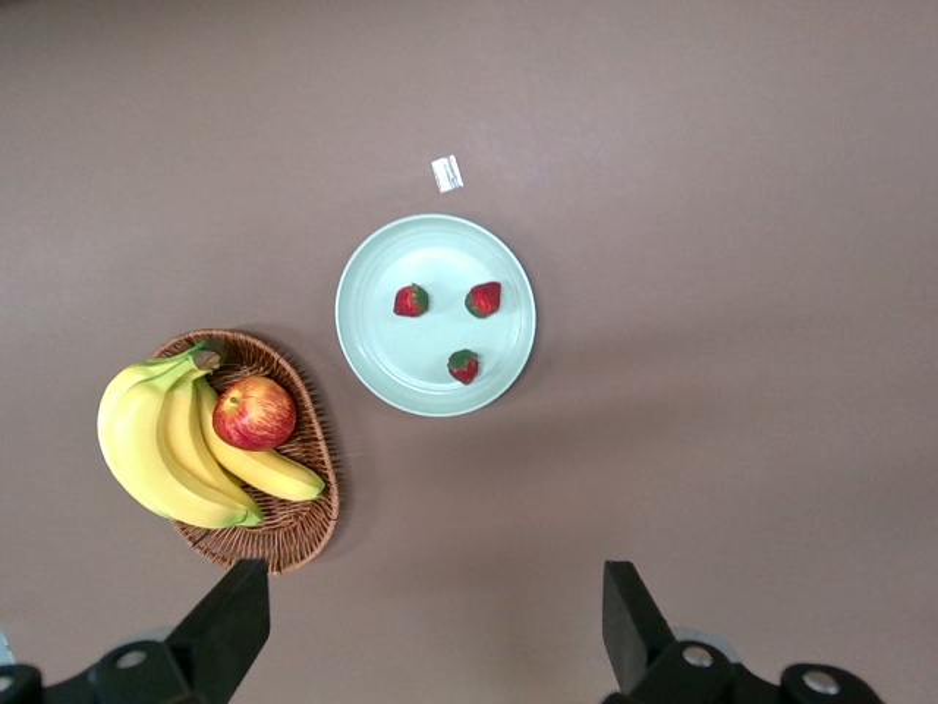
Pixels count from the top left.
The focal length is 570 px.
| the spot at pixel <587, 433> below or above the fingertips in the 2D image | above |
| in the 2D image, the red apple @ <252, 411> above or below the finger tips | above |
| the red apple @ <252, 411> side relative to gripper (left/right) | left |
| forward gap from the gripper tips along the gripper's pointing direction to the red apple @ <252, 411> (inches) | 14.9 |
